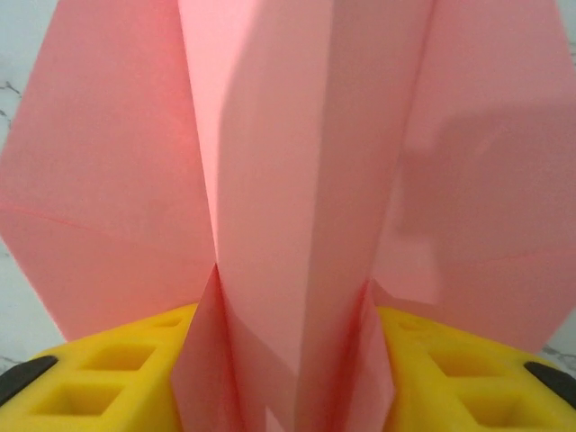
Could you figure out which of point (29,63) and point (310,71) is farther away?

Point (29,63).

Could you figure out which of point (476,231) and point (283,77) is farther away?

Point (476,231).

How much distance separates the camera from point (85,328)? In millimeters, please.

88 mm.

